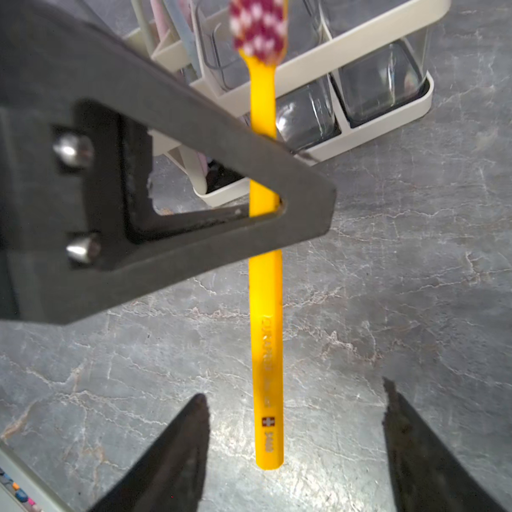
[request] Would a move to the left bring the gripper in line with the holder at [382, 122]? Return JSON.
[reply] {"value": false}
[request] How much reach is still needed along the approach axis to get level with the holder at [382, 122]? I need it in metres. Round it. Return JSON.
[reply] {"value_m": 0.20}
